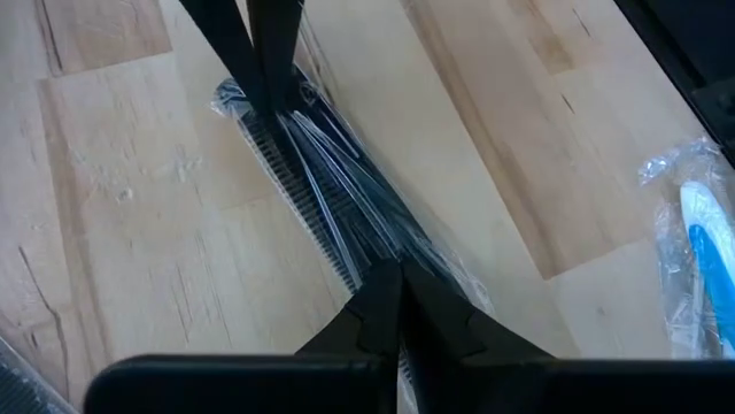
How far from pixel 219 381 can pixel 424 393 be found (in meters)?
0.060

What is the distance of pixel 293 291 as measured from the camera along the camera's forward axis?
0.119 m

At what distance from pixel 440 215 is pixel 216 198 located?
0.077 meters

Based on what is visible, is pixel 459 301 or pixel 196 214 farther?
pixel 196 214

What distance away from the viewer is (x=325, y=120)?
0.138 meters

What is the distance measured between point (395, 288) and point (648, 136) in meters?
0.132

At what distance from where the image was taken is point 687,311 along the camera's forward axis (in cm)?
12.8

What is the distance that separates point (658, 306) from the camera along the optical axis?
5.07 inches

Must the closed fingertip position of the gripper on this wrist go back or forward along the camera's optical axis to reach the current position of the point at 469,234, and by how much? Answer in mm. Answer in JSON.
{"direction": "forward", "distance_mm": 22}

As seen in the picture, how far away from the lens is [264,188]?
0.421 ft

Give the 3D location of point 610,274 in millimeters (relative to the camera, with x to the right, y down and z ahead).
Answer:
(85, 23, 131)

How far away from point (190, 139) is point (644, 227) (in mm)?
167

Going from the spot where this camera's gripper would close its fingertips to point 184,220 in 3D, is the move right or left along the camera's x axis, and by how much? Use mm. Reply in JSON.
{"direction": "left", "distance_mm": 70}

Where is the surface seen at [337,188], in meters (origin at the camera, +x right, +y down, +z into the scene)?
(-0.012, -0.008, 0.132)

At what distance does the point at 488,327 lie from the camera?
0.209 feet

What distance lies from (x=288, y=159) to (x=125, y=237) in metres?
0.057

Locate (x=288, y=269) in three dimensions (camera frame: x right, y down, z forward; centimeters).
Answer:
(-2.6, 1.9, 12.1)

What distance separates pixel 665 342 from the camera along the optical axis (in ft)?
0.411

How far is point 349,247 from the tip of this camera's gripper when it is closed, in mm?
24

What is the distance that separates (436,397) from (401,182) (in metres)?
0.078

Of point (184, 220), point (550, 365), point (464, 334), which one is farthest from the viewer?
point (184, 220)

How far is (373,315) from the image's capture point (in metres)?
0.068

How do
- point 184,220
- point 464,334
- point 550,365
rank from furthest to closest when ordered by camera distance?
point 184,220 > point 464,334 > point 550,365

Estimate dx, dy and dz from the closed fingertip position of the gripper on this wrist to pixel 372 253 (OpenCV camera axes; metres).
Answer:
(-0.009, -0.004, 0.016)

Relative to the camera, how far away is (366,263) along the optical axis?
125mm

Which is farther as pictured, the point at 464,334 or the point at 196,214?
the point at 196,214

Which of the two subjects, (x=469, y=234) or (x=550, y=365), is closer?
(x=550, y=365)
